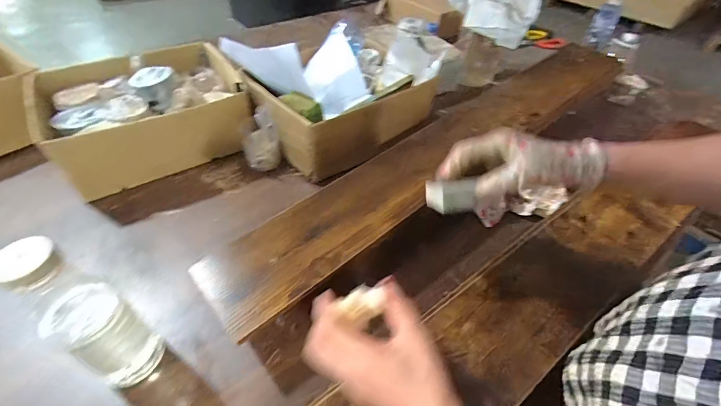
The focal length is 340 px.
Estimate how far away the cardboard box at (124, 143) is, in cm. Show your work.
Edge pixels: (32, 139), (249, 98)
True size ≈ 43.2 cm
Size in the image = √((249 − 32)² + (139 − 98)²) = 221 px
Distance from the camera = focal length × true size ÷ size in the image = 340 × 43.2 ÷ 221 = 66.5 cm
